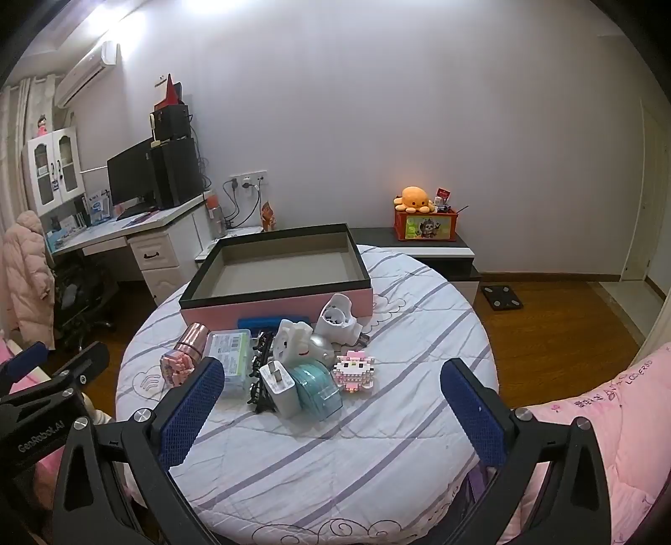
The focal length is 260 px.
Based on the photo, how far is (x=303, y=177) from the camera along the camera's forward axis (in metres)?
1.38

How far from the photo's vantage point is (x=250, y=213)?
1.50 metres

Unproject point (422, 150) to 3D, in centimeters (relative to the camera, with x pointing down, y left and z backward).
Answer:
(-76.8, -51.2, -123.4)

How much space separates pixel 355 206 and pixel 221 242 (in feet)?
3.51

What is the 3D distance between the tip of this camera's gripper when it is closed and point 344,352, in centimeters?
18.9

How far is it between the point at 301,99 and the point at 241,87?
367 mm

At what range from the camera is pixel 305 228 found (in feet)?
1.74

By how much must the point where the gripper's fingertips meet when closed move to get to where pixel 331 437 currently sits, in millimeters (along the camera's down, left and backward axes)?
(105, 0, -88)

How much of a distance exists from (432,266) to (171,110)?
161.7 centimetres

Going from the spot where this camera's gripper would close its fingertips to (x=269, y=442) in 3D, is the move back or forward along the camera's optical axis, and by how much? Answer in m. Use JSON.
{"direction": "forward", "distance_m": 0.086}

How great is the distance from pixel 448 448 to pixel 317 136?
1.45 metres

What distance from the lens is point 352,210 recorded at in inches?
57.65

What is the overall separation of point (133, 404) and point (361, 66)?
159.4 cm

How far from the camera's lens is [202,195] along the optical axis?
1.32 metres

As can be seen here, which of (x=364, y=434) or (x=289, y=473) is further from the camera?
(x=364, y=434)

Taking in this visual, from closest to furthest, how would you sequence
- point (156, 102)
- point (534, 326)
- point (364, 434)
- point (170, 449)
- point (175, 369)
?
point (170, 449)
point (364, 434)
point (175, 369)
point (156, 102)
point (534, 326)

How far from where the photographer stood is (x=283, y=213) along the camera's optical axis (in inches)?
59.00

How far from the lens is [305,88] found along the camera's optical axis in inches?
42.94

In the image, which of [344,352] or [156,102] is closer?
[344,352]

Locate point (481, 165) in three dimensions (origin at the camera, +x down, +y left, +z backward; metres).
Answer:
(-0.730, -0.902, -1.225)

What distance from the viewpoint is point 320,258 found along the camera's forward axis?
527mm

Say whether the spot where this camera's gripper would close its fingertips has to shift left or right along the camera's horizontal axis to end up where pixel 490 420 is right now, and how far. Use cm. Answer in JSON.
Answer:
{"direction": "right", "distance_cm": 5.0}

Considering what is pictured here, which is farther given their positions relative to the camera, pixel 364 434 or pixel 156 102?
pixel 156 102

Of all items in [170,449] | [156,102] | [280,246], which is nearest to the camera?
[170,449]

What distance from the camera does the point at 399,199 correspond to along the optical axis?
4.206 feet

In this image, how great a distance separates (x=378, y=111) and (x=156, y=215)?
1286 mm

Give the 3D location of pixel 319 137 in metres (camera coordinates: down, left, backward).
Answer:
(-0.823, 0.060, -1.246)
